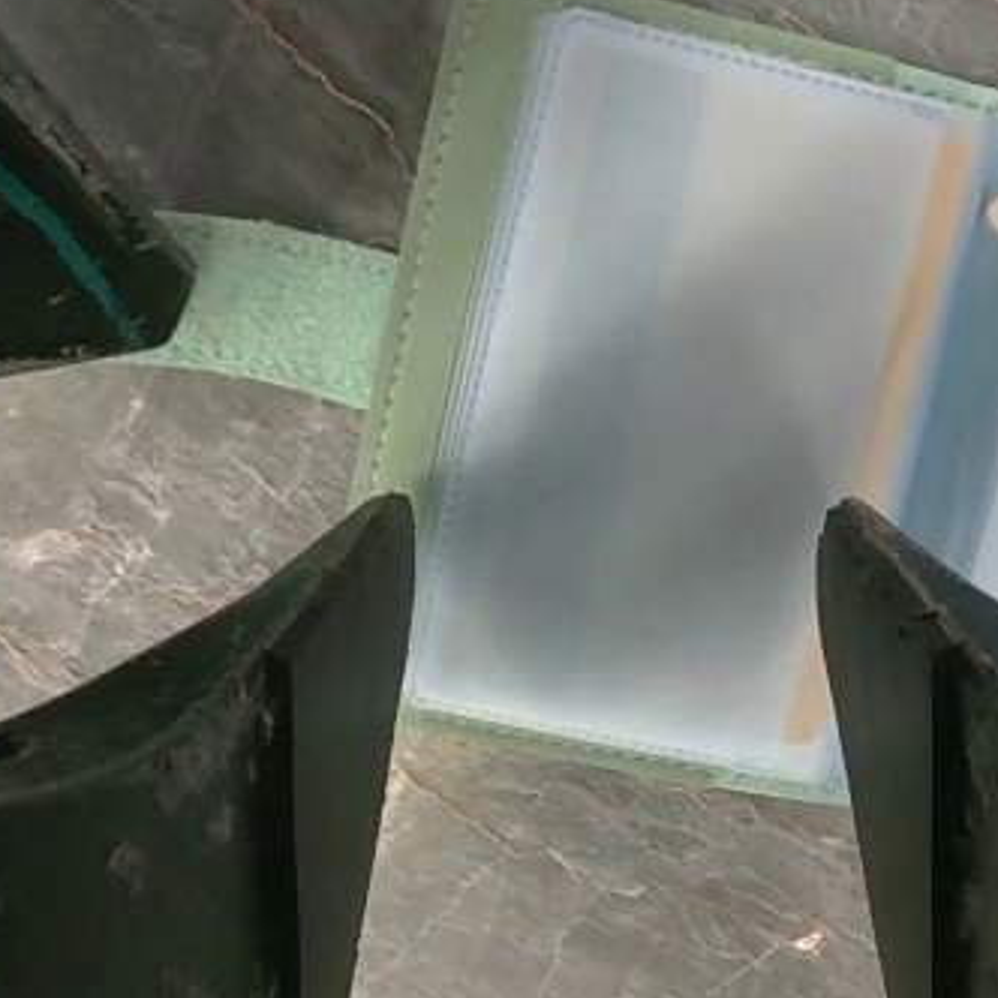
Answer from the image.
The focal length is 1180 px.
(1) how far in front of the tool tip is the card holder at (966, 389), along the approach
Solution: 0.020 m
(2) Is the card holder at (966, 389) on the left or right of the gripper as seen in the photo?
Solution: Right
